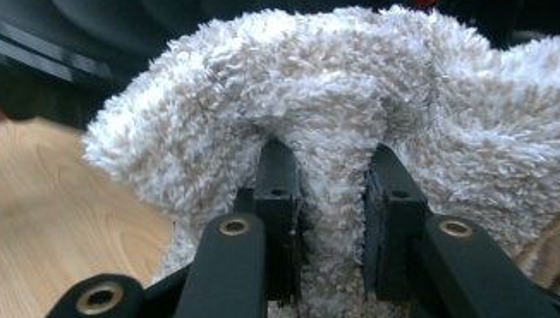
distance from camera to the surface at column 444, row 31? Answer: 11.6cm
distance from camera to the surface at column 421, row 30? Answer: 11.6cm
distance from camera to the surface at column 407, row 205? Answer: 7.6cm
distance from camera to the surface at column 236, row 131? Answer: 10.5cm
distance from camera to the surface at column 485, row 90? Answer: 10.1cm
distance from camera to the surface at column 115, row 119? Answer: 9.6cm
